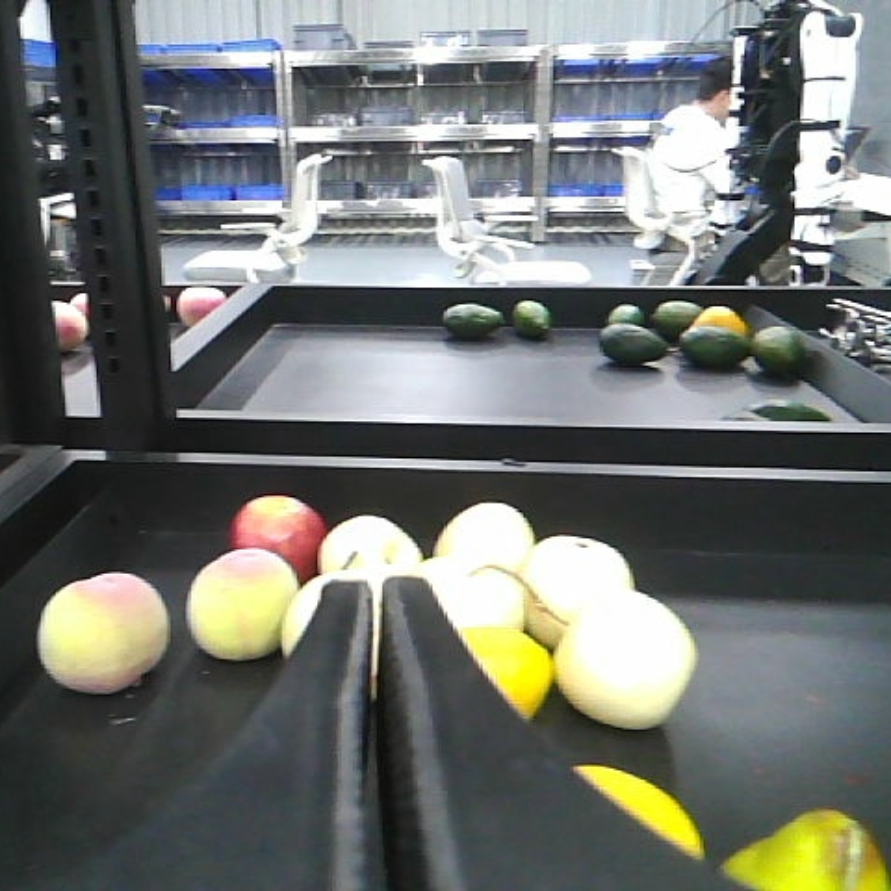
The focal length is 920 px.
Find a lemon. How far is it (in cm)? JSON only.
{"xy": [518, 667], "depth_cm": 53.4}
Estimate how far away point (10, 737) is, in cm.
56.3
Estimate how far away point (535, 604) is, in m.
0.606
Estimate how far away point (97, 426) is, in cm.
92.0
